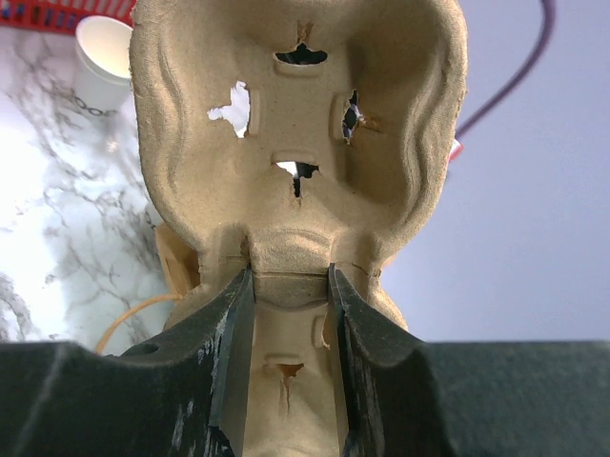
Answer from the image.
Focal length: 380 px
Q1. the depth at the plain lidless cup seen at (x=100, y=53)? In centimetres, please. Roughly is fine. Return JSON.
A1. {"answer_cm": 46}

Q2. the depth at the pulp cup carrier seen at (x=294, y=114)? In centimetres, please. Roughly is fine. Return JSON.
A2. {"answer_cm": 15}

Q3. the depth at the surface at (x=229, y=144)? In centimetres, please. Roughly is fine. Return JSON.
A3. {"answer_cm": 15}

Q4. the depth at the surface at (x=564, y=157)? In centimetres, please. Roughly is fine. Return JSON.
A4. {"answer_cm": 56}

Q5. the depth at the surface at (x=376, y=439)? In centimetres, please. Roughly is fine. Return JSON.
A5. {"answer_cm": 6}

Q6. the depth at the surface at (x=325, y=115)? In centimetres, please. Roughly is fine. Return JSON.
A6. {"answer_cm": 15}

